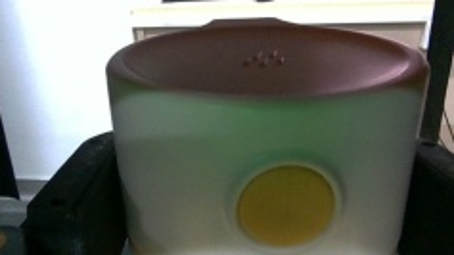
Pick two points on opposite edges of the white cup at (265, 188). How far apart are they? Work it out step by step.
Actual size ≈ 5.2 cm
Opposite edges: (124, 190), (404, 187)
Size in pixels = √((404 - 124)² + (190 - 187)²) = 280 px
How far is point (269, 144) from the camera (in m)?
0.06
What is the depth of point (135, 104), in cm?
6.8
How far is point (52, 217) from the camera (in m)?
0.07
